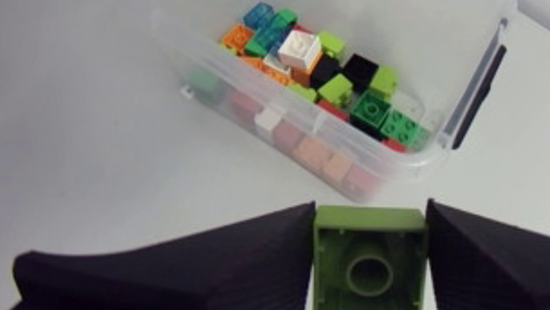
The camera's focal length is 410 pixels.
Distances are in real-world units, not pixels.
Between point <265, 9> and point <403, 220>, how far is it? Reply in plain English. ~0.395 meters
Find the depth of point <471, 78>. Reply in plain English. 0.243 meters from the camera.
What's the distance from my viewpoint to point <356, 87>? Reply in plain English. Depth: 0.415 meters.
